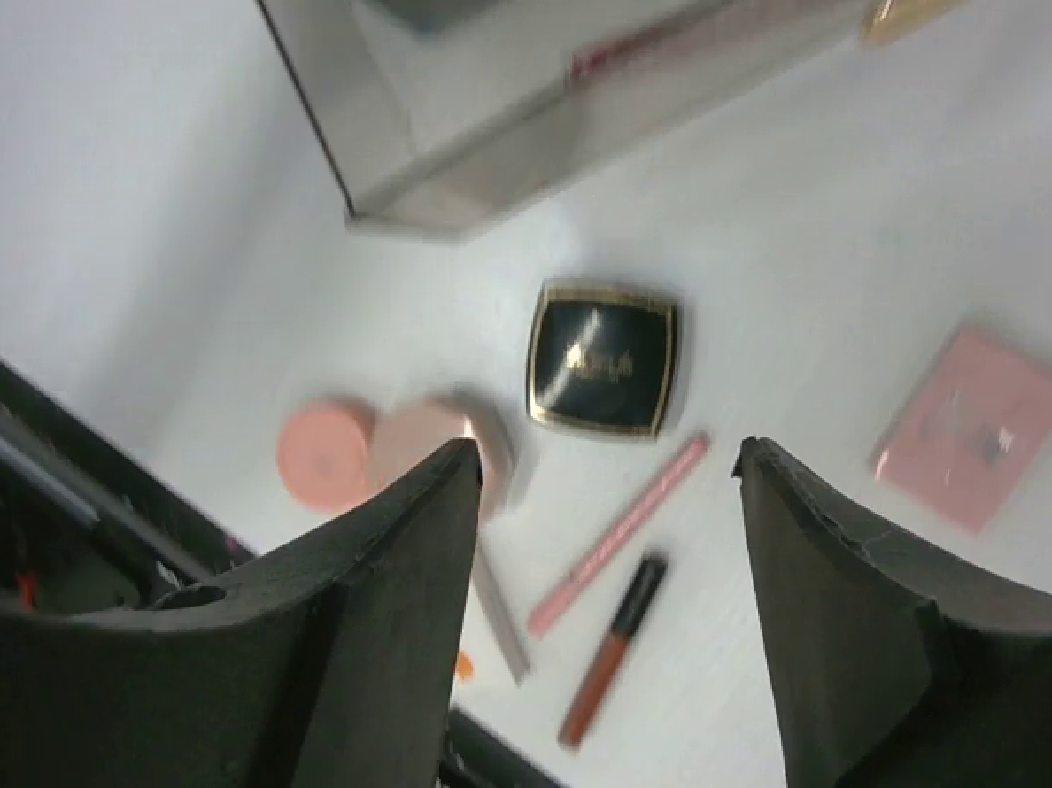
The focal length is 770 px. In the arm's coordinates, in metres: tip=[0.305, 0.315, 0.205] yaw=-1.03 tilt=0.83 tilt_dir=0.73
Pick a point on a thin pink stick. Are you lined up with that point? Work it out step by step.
Thin pink stick: pixel (695, 450)
Going straight down, the gripper lands at: (699, 370)
Offset right in the image ≈ -0.002 m
Offset up in the image ≈ -0.036 m
Image right, in the arm's axes = (cos(yaw), sin(yaw)) = (cos(-1.03), sin(-1.03)) = (0.515, -0.857)
Image up, in the arm's axes = (-sin(yaw), cos(yaw)) = (0.857, 0.515)
Move = offset right × image right + offset up × image up = -0.002 × (0.515, -0.857) + (-0.036) × (0.857, 0.515) = (-0.032, -0.017) m
Target = tip + move = (0.305, 0.315) + (-0.032, -0.017) = (0.273, 0.298) m
Distance to move = √((-0.032)² + (-0.017)²) = 0.036 m
Lined up (within 0.02 m)? 0.036 ≥ 0.02, so no
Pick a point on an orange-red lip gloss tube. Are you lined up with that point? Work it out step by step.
Orange-red lip gloss tube: pixel (654, 565)
Going straight down, the gripper lands at: (699, 370)
Offset right in the image ≈ -0.020 m
Offset up in the image ≈ -0.090 m
Image right, in the arm's axes = (cos(yaw), sin(yaw)) = (cos(-1.03), sin(-1.03)) = (0.515, -0.857)
Image up, in the arm's axes = (-sin(yaw), cos(yaw)) = (0.857, 0.515)
Move = offset right × image right + offset up × image up = -0.020 × (0.515, -0.857) + (-0.090) × (0.857, 0.515) = (-0.087, -0.029) m
Target = tip + move = (0.305, 0.315) + (-0.087, -0.029) = (0.218, 0.286) m
Distance to move = √((-0.087)² + (-0.029)²) = 0.092 m
Lined up (within 0.02 m)? 0.092 ≥ 0.02, so no
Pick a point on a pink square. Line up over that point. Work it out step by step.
Pink square: pixel (987, 408)
Going straight down, the gripper lands at: (699, 370)
Offset right in the image ≈ 0.121 m
Offset up in the image ≈ -0.013 m
Image right, in the arm's axes = (cos(yaw), sin(yaw)) = (cos(-1.03), sin(-1.03)) = (0.515, -0.857)
Image up, in the arm's axes = (-sin(yaw), cos(yaw)) = (0.857, 0.515)
Move = offset right × image right + offset up × image up = 0.121 × (0.515, -0.857) + (-0.013) × (0.857, 0.515) = (0.051, -0.110) m
Target = tip + move = (0.305, 0.315) + (0.051, -0.110) = (0.356, 0.205) m
Distance to move = √(0.051² + (-0.110)²) = 0.121 m
Lined up already (within 0.02 m)? 0.121 ≥ 0.02, so no
